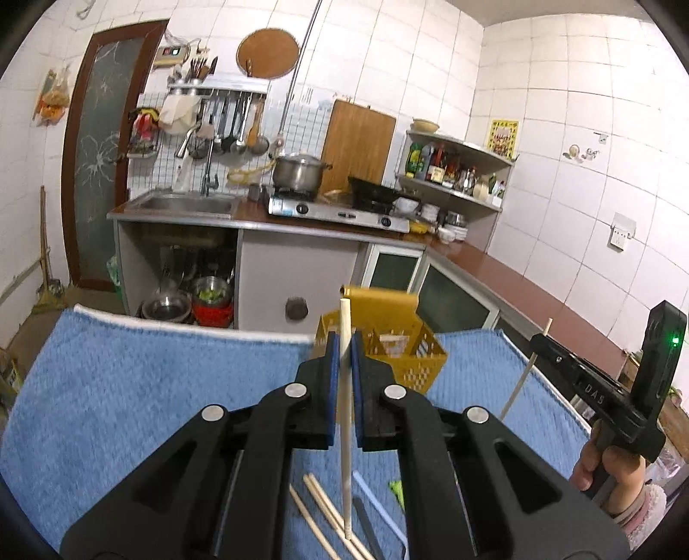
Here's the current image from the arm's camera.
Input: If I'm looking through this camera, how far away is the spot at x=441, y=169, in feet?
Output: 5.0 feet
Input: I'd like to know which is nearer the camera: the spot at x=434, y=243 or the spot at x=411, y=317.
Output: the spot at x=411, y=317
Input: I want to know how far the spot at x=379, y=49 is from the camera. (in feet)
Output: 4.2 feet
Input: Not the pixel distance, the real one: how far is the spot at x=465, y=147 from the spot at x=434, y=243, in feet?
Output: 2.2 feet
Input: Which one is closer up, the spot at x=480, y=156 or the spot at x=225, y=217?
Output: the spot at x=225, y=217
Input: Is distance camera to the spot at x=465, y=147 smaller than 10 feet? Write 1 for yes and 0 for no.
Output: 1
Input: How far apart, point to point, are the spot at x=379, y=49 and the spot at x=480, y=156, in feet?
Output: 3.2 feet
